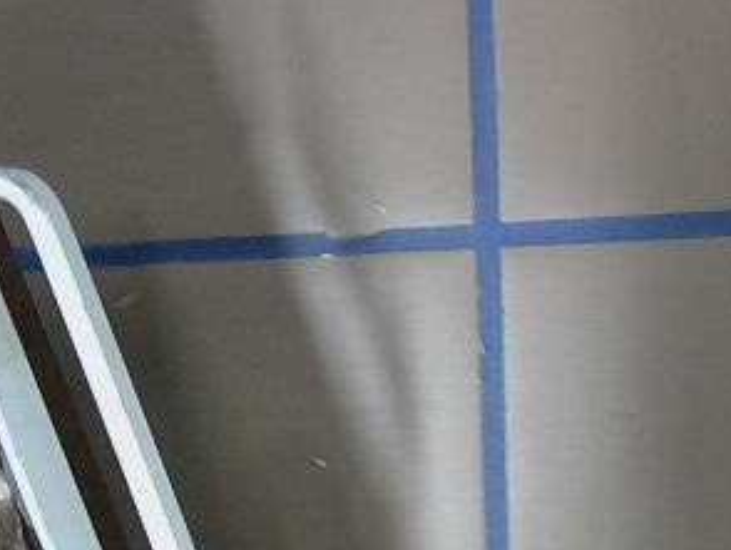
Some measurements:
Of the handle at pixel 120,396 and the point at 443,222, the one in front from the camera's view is the handle at pixel 120,396.
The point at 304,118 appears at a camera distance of 455 millimeters.
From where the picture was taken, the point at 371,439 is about 466 millimeters away.
